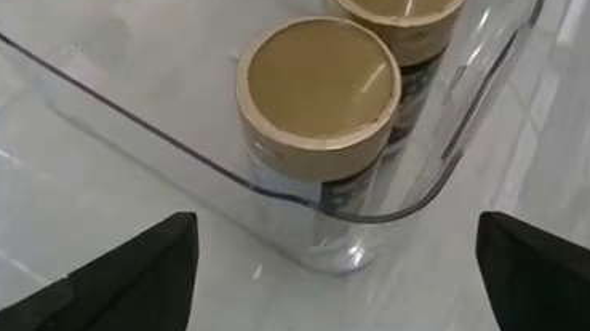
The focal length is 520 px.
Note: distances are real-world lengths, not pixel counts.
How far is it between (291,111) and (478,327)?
0.508 ft

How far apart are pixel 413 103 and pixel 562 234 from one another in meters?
0.11

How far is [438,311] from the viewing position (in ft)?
0.85

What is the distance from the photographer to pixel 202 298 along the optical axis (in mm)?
262

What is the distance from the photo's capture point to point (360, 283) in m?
0.27

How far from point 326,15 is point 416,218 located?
0.412ft

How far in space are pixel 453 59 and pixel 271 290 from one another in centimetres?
18.3

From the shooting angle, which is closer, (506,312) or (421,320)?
(506,312)

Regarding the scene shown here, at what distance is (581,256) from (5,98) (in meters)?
0.33

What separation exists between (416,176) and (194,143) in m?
0.13

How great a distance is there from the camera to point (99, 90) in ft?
1.05

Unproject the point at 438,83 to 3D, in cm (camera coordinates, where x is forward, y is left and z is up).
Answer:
(31.9, -8.9, 5.1)

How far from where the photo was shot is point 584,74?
32.4 centimetres

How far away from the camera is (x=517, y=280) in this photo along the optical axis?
0.299 feet

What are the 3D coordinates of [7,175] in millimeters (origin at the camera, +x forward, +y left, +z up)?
(292, 163, -5)

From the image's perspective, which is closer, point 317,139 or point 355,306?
point 317,139

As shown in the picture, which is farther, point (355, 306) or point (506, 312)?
point (355, 306)

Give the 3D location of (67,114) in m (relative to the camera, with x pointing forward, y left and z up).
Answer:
(0.310, 0.137, 0.031)

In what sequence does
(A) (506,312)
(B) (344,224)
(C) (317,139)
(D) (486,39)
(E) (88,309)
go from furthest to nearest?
(D) (486,39)
(B) (344,224)
(C) (317,139)
(A) (506,312)
(E) (88,309)

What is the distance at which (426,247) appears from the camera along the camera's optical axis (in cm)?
27.4

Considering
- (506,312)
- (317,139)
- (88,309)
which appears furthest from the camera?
(317,139)

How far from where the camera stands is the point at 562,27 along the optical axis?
342 mm

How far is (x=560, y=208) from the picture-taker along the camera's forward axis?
284mm
